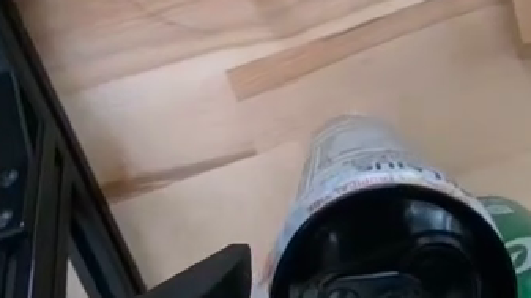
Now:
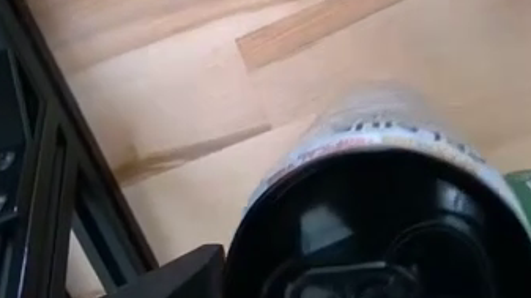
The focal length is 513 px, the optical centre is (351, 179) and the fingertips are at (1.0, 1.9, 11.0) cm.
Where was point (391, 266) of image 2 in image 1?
[402, 275]
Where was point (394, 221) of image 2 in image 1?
[405, 240]
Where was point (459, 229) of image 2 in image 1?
[455, 246]
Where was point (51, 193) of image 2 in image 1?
[50, 209]
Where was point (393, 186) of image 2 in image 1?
[405, 213]
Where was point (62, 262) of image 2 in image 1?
[62, 275]
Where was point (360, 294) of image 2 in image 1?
[378, 296]
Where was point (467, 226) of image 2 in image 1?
[460, 243]
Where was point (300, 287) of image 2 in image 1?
[330, 292]
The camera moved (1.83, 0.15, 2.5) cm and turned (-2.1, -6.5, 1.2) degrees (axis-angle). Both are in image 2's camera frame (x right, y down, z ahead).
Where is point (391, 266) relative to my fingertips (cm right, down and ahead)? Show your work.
Match in image 1: (402, 275)
Lens distortion: small
Corrected for the turn = (402, 275) rotated by (2.1, 6.5, -1.2) degrees = (463, 255)
Parallax in x = 463 - 391 = 72 px
Pixels from centre = 463 - 351 = 112 px
Depth = (focal length · move right - pixels from centre · move ahead) / parallax = (513 · 1.83 - 112 · 2.5) / 72 = (938.79 - 280) / 72 = 658.79 / 72 = 9.1 cm
Right of the camera = (x - centre x) · depth / focal length = (391 - 351) · 9.1 / 513 = 0.7 cm
Down from the camera = (y - centre y) · depth / focal length = (266 - 179) · 9.1 / 513 = 1.5 cm
From the fingertips = (right, down, depth) - fingertips = (0.7, 1.5, 9.1) - (1.0, 1.9, 11.0) = (-0.3, -0.4, -1.9) cm
Is that point where the fingertips would close? yes
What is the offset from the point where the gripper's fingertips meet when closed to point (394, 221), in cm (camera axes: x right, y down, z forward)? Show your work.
Match in image 1: (405, 240)
Lens distortion: small
Corrected for the turn = (405, 240) rotated by (2.1, 6.5, -1.2) degrees = (466, 220)
Parallax in x = 466 - 394 = 72 px
Pixels from centre = 466 - 351 = 115 px
Depth = (focal length · move right - pixels from centre · move ahead) / parallax = (513 · 1.83 - 115 · 2.5) / 72 = (938.79 - 287.5) / 72 = 651.29 / 72 = 9.0 cm
Right of the camera = (x - centre x) · depth / focal length = (394 - 351) · 9.0 / 513 = 0.8 cm
Down from the camera = (y - centre y) · depth / focal length = (221 - 179) · 9.0 / 513 = 0.7 cm
From the fingertips = (right, down, depth) - fingertips = (0.8, 0.7, 9.0) - (1.0, 1.9, 11.0) = (-0.2, -1.2, -2.0) cm
Is that point where the fingertips would close? maybe
